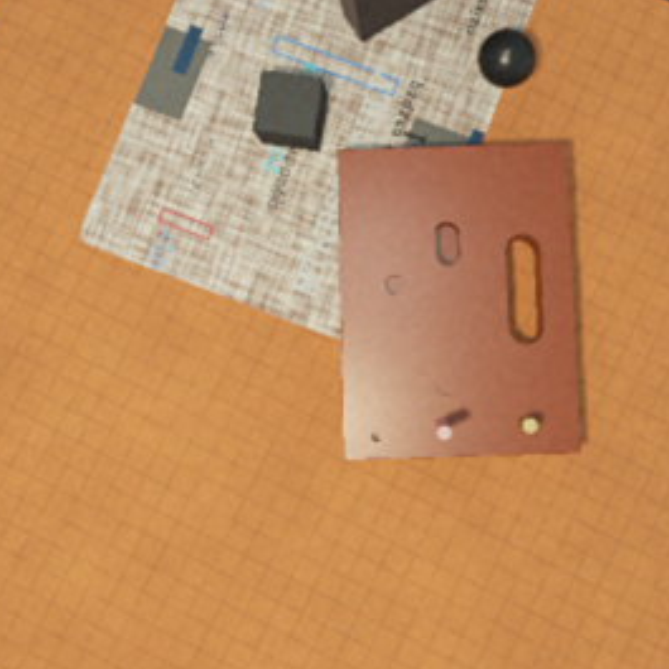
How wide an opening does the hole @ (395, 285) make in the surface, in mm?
13 millimeters
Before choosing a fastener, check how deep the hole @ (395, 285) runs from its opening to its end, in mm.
7 millimeters
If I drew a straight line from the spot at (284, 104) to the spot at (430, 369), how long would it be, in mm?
195 millimeters
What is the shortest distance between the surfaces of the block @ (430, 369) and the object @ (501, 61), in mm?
42 millimeters
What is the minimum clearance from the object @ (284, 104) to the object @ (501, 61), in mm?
103 millimeters
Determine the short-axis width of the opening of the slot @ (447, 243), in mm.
16 millimeters
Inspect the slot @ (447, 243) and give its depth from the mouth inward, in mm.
20 millimeters
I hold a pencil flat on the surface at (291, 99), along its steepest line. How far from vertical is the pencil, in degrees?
90°
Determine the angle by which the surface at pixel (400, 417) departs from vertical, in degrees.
90°
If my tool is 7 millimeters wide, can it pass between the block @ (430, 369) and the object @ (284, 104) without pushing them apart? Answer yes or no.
Yes
